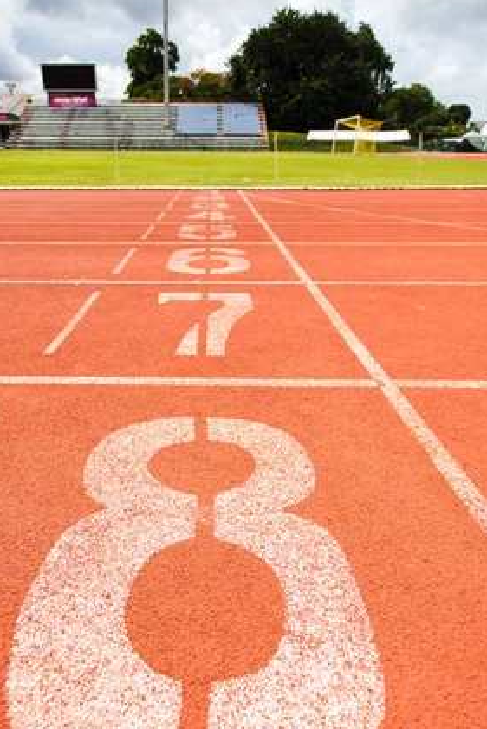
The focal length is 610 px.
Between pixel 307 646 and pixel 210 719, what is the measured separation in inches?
22.4

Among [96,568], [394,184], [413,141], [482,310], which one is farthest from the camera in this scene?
[413,141]

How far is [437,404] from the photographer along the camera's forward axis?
5.29 m

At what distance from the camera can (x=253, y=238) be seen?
14.3 meters

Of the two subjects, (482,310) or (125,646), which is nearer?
(125,646)

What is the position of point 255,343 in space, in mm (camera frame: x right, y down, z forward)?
(126, -216, 6727)

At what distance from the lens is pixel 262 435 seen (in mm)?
4541

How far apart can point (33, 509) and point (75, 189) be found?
84.6 feet

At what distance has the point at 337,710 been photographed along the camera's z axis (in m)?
2.33

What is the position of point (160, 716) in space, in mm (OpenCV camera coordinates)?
(-320, 1362, 2243)

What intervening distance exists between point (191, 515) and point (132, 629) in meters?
0.93

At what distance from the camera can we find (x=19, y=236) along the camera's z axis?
46.7 ft

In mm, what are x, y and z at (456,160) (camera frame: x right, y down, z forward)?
(18208, -17398, 55763)

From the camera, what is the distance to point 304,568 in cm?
311

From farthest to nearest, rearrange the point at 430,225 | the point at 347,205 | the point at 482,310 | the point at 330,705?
the point at 347,205, the point at 430,225, the point at 482,310, the point at 330,705

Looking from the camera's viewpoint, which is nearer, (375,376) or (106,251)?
(375,376)

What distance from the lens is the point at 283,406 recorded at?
16.8 ft

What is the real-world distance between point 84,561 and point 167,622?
65cm

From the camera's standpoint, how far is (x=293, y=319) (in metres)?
7.71

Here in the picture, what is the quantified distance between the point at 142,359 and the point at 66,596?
3.53 metres

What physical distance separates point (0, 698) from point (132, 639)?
1.92ft

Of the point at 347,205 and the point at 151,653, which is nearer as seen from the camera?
the point at 151,653

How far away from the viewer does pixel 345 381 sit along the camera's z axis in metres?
5.73
